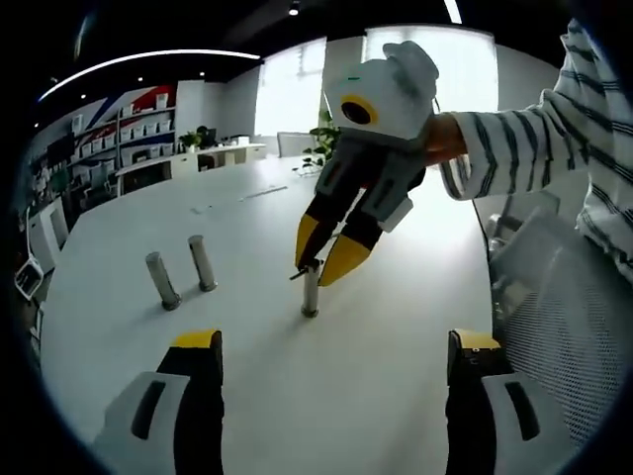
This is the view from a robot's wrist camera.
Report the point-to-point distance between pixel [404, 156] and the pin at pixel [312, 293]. Approximately 14.5cm.
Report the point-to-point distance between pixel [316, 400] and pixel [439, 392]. Approximately 10.6cm.
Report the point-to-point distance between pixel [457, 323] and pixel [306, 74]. Approximately 376.6cm.
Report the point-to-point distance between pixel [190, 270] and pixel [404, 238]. Approximately 36.4cm.
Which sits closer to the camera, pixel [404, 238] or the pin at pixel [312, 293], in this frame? It looks like the pin at pixel [312, 293] is nearer.
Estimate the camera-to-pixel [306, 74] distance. Approximately 261.2cm.
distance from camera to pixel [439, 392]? Around 12.8cm.
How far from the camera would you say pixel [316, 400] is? Estimated at 12.6cm.
